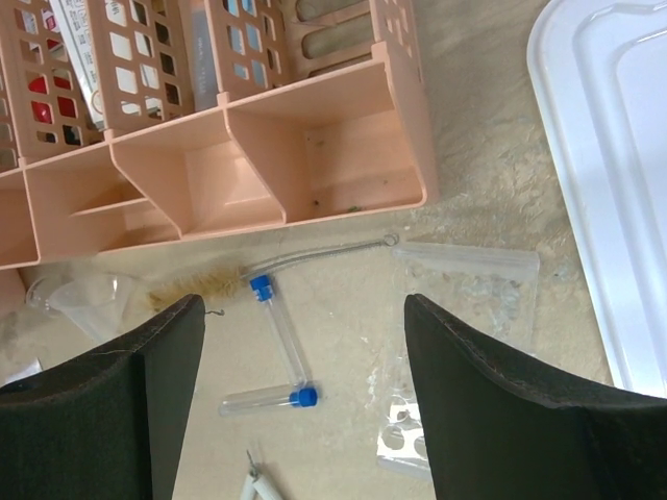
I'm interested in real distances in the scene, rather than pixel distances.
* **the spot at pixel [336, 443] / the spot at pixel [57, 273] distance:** 0.30 metres
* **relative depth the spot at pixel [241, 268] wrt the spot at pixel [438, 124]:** 0.06 metres
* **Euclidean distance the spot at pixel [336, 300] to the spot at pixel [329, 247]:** 0.04 metres
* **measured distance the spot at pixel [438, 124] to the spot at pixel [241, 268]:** 0.17 metres
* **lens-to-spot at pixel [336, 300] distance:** 0.31 metres
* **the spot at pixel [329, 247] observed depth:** 0.30 metres
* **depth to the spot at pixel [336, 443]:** 0.32 metres
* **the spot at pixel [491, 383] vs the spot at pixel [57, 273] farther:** The spot at pixel [57, 273]
